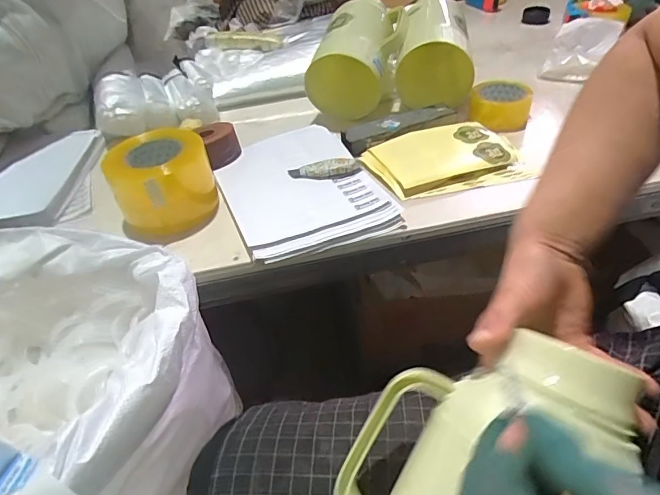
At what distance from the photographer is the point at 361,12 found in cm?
84.4

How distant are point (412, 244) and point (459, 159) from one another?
172 mm

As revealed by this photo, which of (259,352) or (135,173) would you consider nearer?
(135,173)

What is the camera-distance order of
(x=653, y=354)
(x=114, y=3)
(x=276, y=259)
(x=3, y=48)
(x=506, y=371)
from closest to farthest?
(x=506, y=371) → (x=653, y=354) → (x=276, y=259) → (x=3, y=48) → (x=114, y=3)

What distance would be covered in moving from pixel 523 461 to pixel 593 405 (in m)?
0.09

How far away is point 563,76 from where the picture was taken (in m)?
0.88

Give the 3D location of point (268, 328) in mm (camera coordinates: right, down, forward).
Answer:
(-122, 162, 900)

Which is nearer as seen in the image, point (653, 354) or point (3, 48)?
point (653, 354)

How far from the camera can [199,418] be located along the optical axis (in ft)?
1.38

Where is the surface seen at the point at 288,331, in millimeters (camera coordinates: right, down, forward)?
(-83, 168, 907)

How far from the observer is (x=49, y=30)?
82.1 centimetres

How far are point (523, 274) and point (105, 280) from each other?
0.39m

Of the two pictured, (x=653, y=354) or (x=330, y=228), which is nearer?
(x=653, y=354)

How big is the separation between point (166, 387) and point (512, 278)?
0.28m

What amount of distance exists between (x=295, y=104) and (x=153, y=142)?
41.4 centimetres

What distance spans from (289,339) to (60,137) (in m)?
0.61

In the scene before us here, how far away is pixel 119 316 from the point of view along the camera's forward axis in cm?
46.0

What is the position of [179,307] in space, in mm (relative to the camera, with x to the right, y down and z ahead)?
(-132, 53, 398)

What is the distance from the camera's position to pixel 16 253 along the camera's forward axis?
1.507 ft

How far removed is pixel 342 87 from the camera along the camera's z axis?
866 millimetres

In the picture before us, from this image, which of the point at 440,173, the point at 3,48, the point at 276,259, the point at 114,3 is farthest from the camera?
the point at 114,3

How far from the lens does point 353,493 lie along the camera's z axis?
31.8 centimetres

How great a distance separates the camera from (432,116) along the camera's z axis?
78.0 centimetres
